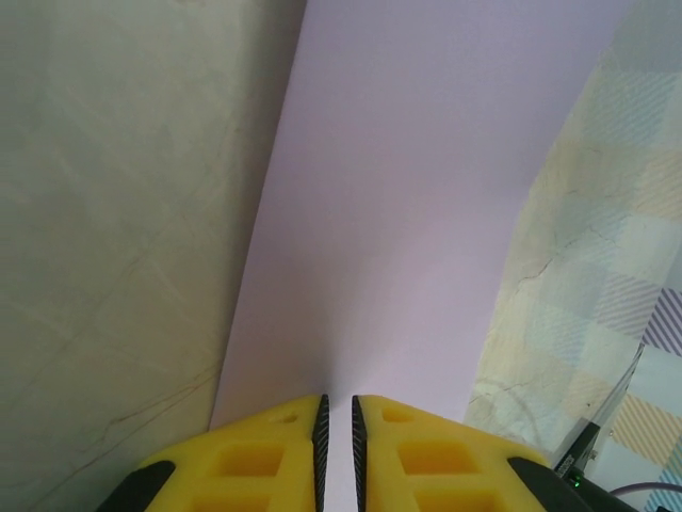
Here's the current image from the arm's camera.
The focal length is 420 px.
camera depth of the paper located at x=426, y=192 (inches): 3.8
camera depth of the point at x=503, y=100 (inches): 4.2
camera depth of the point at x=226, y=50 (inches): 2.1
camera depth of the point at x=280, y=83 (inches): 2.4
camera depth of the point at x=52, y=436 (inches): 2.1
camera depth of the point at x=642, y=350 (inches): 22.6
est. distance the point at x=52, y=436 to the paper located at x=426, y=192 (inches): 3.2
